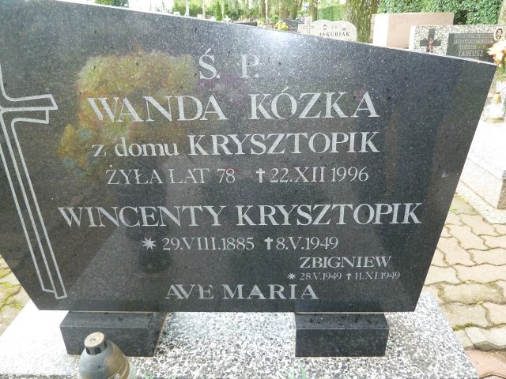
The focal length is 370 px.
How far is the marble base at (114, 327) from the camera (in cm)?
93.4
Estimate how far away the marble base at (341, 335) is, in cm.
91.3
